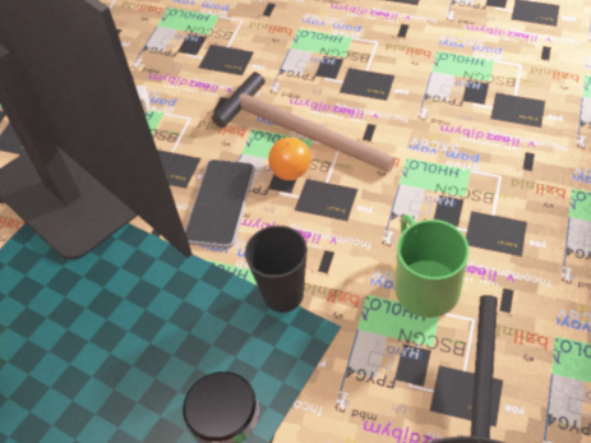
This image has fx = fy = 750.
- est. distance the phone at pixel 220,203 to the monitor at pixel 37,75 (cm): 31.3
- camera depth of the phone at pixel 220,203 (cm): 108.0
- the surface at 225,179 distance from lens (cm): 110.6
- depth reading for the mug at pixel 429,258 (cm): 99.6
